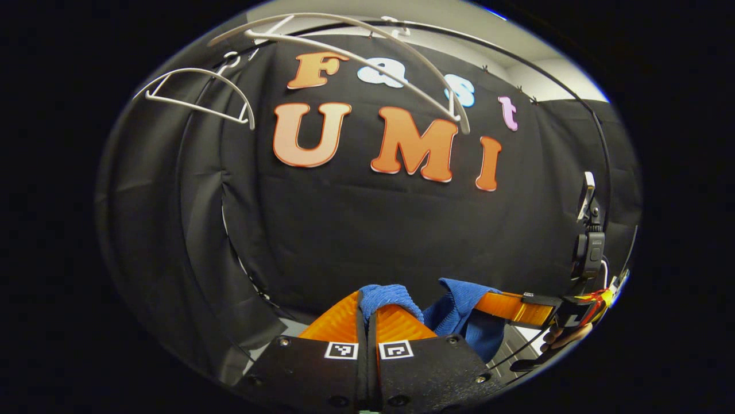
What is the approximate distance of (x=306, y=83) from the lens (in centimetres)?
58.6

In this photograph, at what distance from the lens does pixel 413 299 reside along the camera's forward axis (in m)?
0.884

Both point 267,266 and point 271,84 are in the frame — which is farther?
point 267,266

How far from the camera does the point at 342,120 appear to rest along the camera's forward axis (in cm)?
66.4

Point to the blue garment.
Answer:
[386,296]

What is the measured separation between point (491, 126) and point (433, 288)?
1021 mm

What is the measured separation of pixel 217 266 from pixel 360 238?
27.96 inches

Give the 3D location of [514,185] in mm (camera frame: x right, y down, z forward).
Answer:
(812, -156, 759)

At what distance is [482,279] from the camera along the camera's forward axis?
886mm

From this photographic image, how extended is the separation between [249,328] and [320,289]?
1.714 ft

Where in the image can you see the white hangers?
[198,95]

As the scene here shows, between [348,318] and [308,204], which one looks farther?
[308,204]

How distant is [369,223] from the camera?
0.784 m

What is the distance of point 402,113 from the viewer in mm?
668

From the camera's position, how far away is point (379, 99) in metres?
0.644

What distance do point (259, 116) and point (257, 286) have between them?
0.985m

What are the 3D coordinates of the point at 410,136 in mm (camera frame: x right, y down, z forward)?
(182, -350, 697)

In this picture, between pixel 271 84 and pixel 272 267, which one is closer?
pixel 271 84

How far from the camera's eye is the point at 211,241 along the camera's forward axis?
0.588 m
